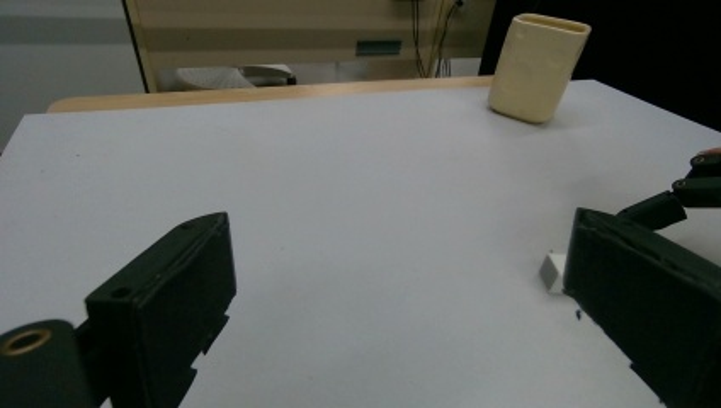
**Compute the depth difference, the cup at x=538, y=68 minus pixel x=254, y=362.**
9.3 inches

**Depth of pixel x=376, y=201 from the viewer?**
11.8 inches

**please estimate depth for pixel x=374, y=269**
9.5 inches

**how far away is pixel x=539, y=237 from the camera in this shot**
11.2 inches

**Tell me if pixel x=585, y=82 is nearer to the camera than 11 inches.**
no

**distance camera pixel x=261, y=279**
8.9 inches

